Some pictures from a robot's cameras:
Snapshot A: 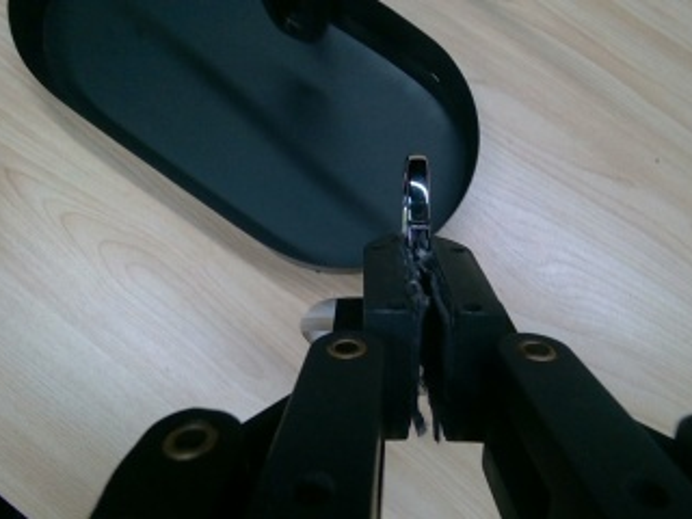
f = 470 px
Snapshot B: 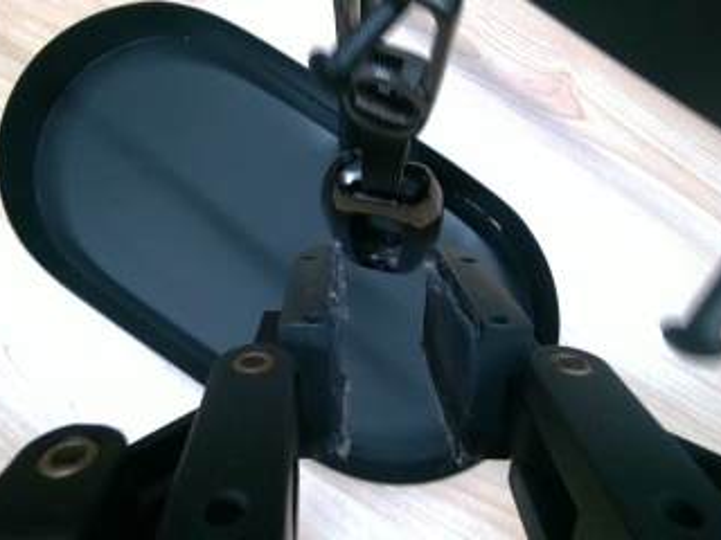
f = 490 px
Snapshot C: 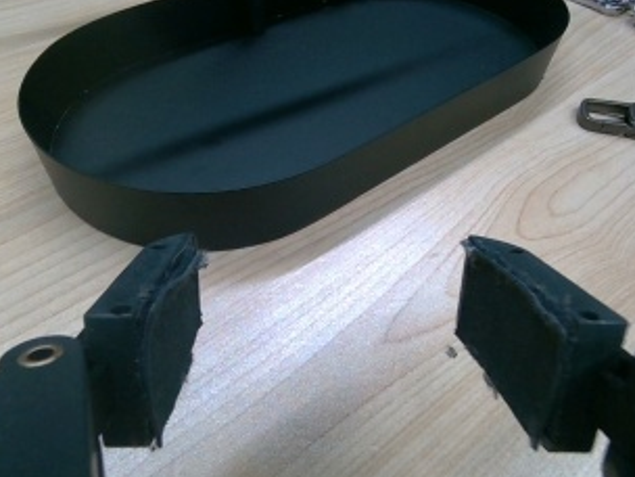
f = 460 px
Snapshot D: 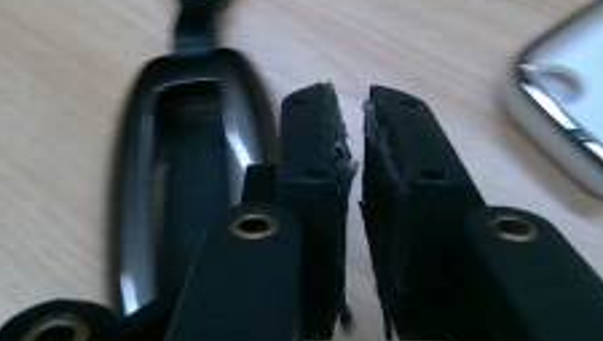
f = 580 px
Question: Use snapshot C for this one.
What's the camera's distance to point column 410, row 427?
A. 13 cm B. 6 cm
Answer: A

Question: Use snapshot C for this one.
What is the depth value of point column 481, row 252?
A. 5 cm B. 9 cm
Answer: B

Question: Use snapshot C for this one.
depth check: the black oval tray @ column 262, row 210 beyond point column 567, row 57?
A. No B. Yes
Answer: A

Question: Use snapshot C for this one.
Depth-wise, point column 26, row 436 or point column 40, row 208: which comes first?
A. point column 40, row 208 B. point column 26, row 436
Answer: B

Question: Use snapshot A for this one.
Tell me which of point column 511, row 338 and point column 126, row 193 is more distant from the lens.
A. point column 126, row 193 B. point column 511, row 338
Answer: A

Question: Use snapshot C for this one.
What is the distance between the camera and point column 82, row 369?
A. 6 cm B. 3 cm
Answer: A

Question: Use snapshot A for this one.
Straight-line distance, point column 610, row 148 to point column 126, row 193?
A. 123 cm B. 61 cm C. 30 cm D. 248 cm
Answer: C

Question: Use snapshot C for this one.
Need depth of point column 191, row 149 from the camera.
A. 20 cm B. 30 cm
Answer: A

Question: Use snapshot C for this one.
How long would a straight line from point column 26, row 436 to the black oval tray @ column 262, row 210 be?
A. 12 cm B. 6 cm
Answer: A

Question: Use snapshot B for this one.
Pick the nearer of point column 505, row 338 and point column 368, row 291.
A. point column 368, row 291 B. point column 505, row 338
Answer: B

